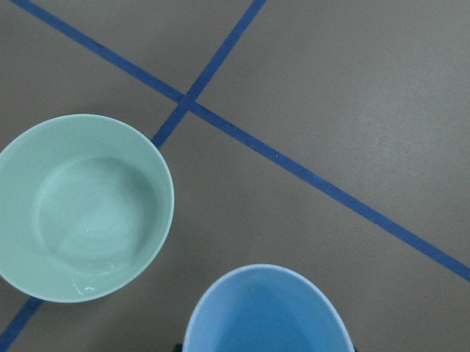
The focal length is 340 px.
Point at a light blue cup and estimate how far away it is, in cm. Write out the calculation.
Location: (291, 306)
Opposite edges: (195, 308), (333, 308)
Apparent span = 333 - 195 = 138 px
True span: about 5.9 cm
Depth = focal length * true span / apparent span = 340 * 5.9 / 138 = 14.5 cm
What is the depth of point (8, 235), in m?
0.222
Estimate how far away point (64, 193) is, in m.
0.251
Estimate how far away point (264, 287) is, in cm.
15.8
